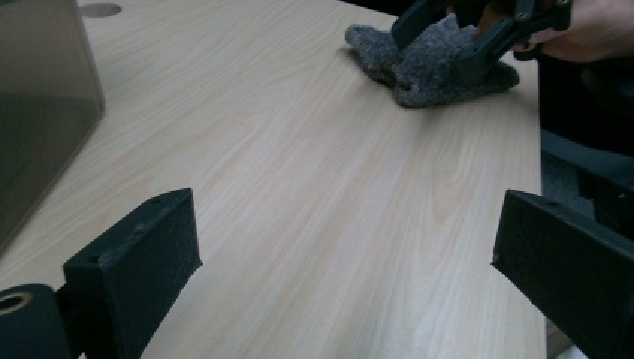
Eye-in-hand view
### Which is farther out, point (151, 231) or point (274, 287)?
Point (274, 287) lies farther out.

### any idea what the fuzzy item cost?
Can't tell from a photo.

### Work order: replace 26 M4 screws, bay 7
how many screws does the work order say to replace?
It says to replace 26 screws.

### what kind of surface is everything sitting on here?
It's a light wood-grain tabletop.

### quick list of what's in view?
A fuzzy grey cloth, a light wood-grain table, black gripper jaws, part of a hand and a greyish panel on the left.

